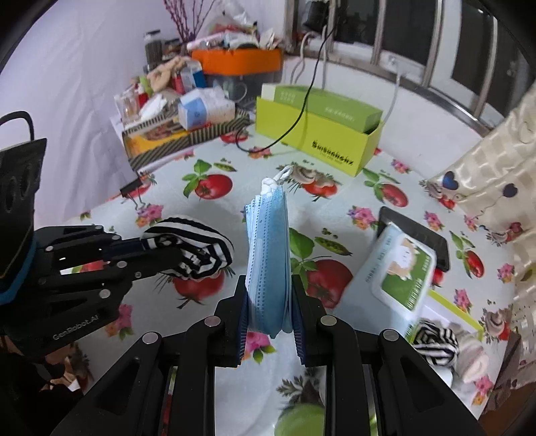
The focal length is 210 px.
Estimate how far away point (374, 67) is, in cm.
34.0
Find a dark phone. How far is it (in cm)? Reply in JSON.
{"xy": [408, 226], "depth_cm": 29.4}
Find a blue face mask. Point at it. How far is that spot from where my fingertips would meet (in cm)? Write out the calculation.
Where the fingertips would meet: pixel (269, 285), depth ≈ 12.9 cm
Blue face mask: pixel (267, 217), depth ≈ 11.6 cm
Forward = object depth − fingertip depth = 11.6 − 12.9 = -1.3 cm
Right of the fingertips ≈ -0.1 cm
Down from the fingertips ≈ -4.3 cm
Distance = √(forward² + right² + down²) = √((-1.3)² + (-0.1)² + (-4.3)²) = 4.5 cm
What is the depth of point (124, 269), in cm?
10.4
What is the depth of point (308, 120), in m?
0.367
